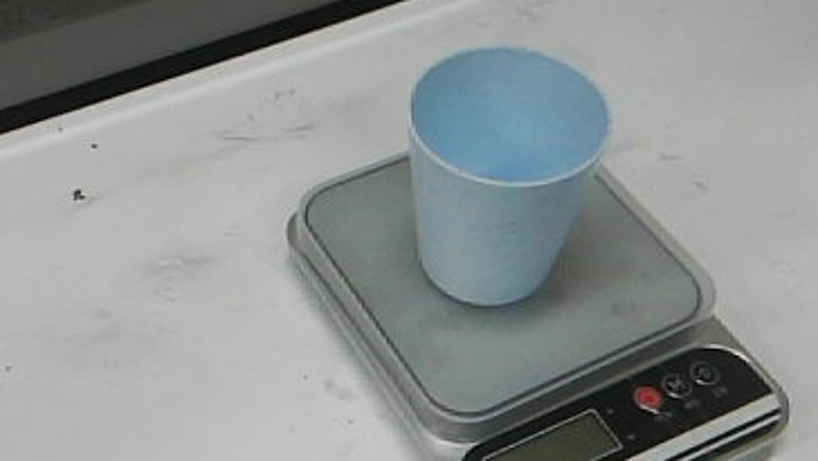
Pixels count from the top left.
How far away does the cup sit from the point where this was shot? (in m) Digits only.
0.448

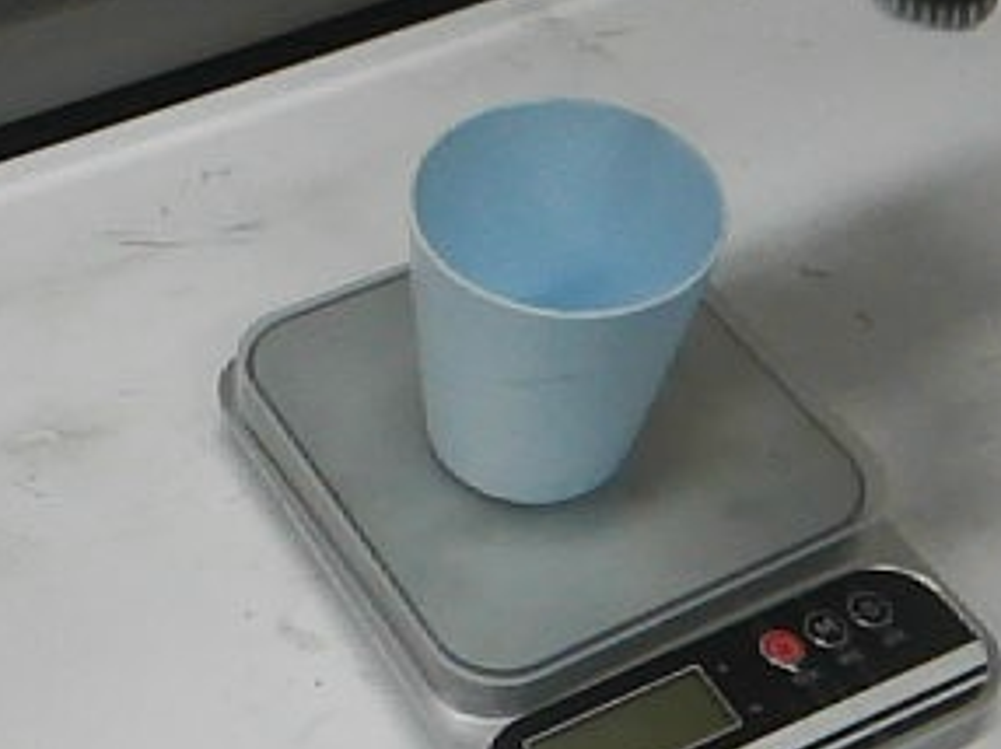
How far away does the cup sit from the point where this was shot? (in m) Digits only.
0.448

